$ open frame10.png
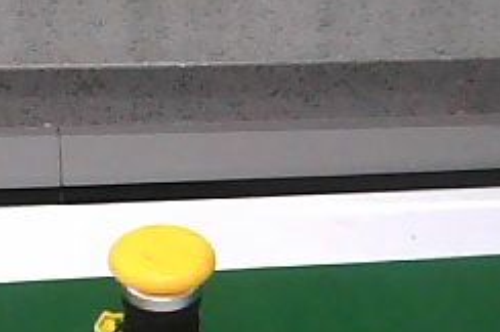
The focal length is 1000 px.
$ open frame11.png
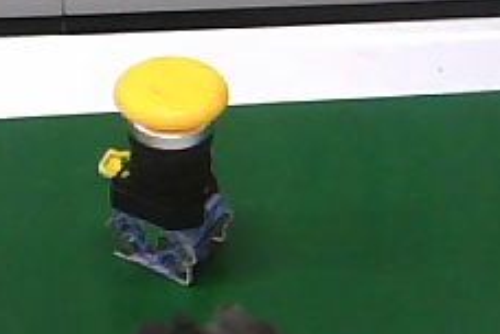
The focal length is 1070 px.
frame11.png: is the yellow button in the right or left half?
left
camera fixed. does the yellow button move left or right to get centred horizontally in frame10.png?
right
